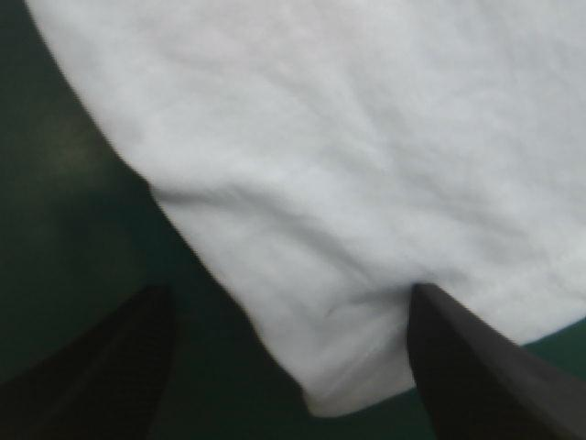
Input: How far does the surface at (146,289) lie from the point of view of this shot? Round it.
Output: about 11 cm
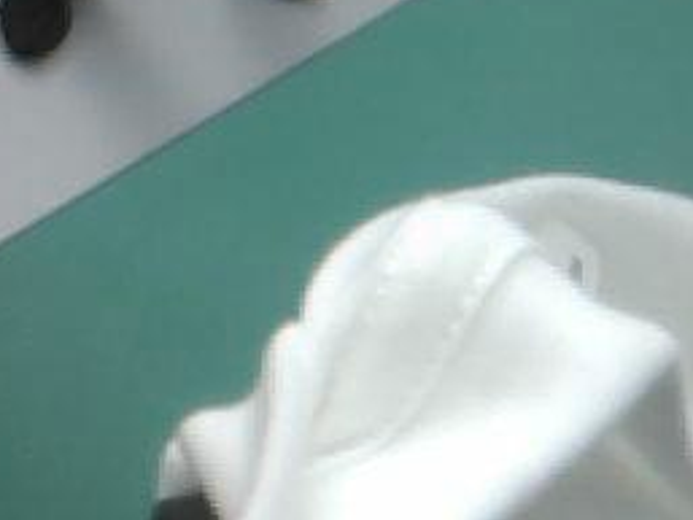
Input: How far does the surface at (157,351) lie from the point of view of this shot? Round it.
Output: about 68 cm
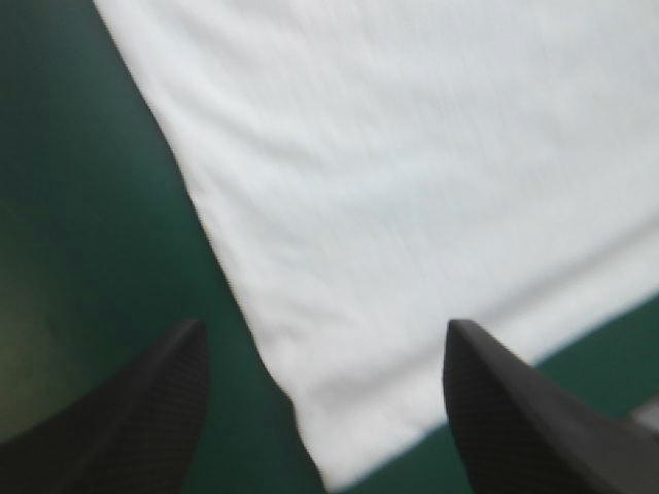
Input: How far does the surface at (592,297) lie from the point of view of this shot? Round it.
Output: about 27 cm
